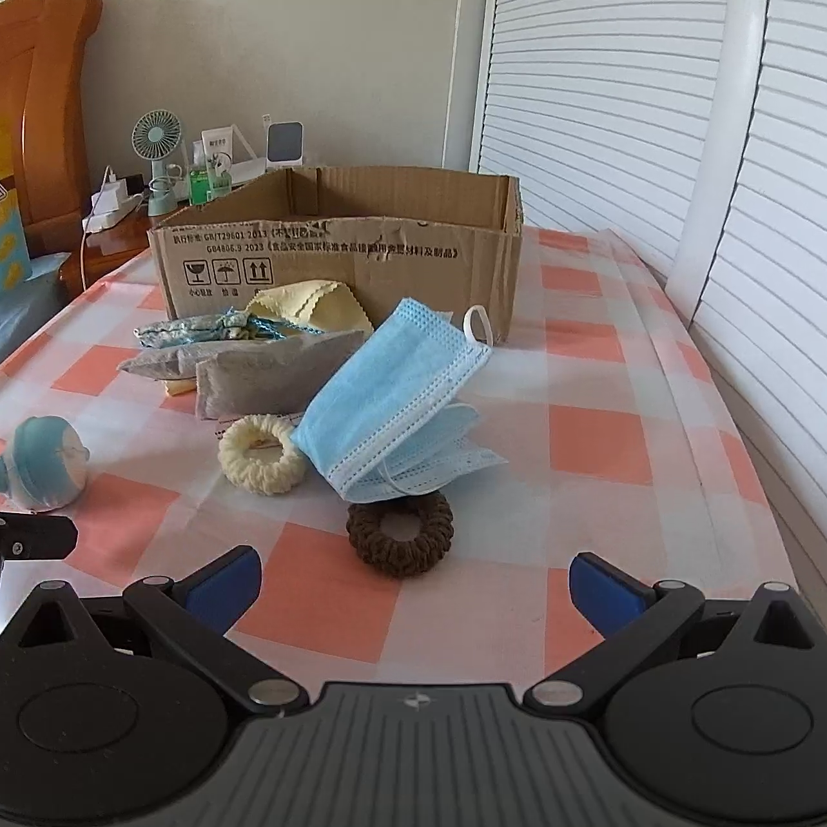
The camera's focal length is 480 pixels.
Which half of the photo, right or left, would you crop off to get rid of the grey pouch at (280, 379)? Answer: Left.
If you scatter-plot the objects' pixel coordinates on matplotlib's default y-up axes without inverting them, which of the blue face mask or the brown hair scrunchie at (402, 559) is plotted lower? Answer: The blue face mask.
Taking the top-left corner as the origin, which would have the minimum y pixel coordinate, the blue face mask or the brown hair scrunchie at (402, 559)? Answer: The blue face mask.
